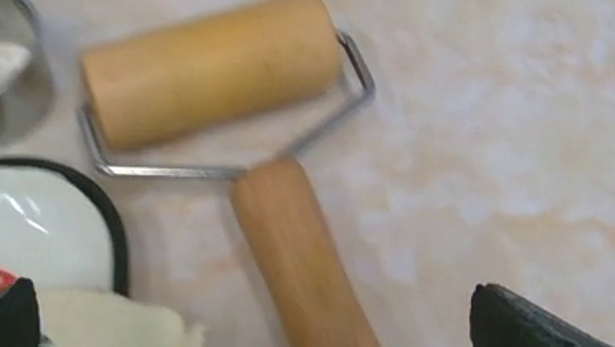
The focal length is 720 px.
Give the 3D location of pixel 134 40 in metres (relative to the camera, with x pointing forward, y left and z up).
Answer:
(0.262, 0.064, 0.049)

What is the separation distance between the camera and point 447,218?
27.7 cm

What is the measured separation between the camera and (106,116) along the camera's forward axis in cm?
25.1

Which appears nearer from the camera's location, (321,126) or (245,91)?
(245,91)

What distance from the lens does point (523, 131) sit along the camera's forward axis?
301 millimetres

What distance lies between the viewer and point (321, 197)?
27.7 centimetres

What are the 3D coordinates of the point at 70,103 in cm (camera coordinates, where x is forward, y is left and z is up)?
(29.0, 9.8, 2.9)

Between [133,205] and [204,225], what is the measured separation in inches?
1.11

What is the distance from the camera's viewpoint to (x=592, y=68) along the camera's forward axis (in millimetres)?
320

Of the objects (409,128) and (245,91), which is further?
(409,128)

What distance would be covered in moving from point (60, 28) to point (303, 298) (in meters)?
0.168

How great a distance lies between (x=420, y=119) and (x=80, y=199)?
0.459 feet

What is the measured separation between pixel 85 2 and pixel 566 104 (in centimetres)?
21.4

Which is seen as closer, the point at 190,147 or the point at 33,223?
the point at 33,223

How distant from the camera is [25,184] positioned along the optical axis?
25.5 cm

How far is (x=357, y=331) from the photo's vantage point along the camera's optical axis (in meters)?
0.222

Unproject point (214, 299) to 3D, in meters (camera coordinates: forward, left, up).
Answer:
(0.253, 0.034, -0.045)

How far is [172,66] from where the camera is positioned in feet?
0.841

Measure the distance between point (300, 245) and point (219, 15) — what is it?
9.7 cm

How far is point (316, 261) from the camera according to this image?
230 mm

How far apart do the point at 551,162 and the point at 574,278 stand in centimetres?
5.0
